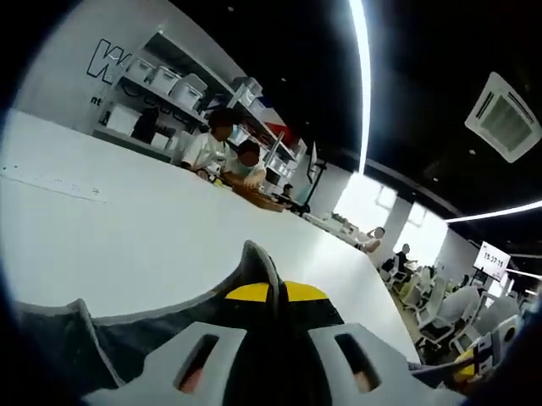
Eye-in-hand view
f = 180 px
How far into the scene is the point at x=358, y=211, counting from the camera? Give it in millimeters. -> It's 4915 mm away.
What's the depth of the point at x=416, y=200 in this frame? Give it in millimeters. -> That's 4360 mm.
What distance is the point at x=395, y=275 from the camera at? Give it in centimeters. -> Close to 367 cm.
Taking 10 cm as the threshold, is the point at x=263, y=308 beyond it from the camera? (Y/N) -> N
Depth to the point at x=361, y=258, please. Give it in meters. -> Approximately 1.01 m.
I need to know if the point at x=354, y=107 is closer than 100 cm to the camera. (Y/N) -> N
